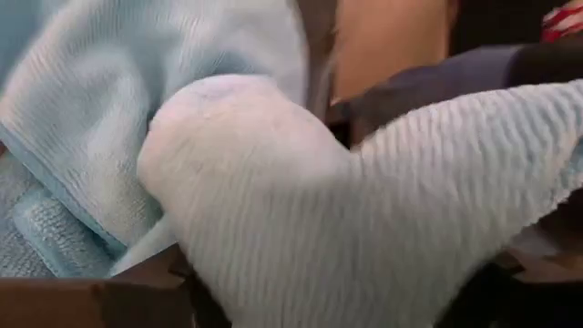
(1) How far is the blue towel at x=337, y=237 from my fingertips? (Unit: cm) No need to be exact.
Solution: 5 cm
